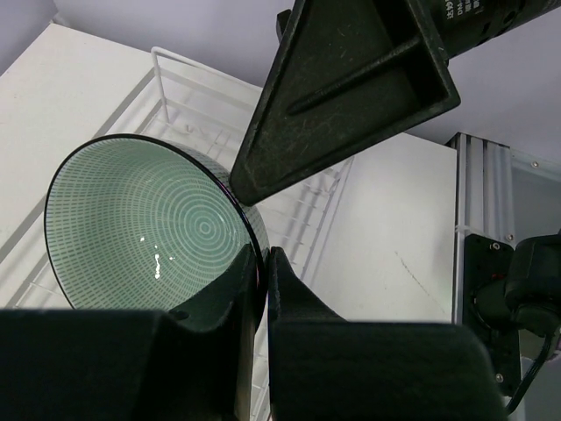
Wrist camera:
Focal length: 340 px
Tell which is farther away: the surface at x=296, y=284 or the surface at x=81, y=71. -> surface at x=81, y=71
Give me the depth of the surface at x=180, y=254. (in centimetres) Number only. -> 19
From this vantage point, how far off is the surface at x=249, y=29 in centimetres? Number only. -> 51
what depth is the surface at x=30, y=41 at
(in centimetres) Number only. -> 54
checking depth order, the surface at x=382, y=37 or the surface at x=445, y=307 nearer the camera? -> surface at x=382, y=37
Straight-line distance, the surface at x=445, y=307 to the surface at x=81, y=71 in centimetres? Number only. -> 63
What is the distance between the surface at x=180, y=254 and the surface at x=296, y=284, measured point to point in centimetres? Number only. -> 11
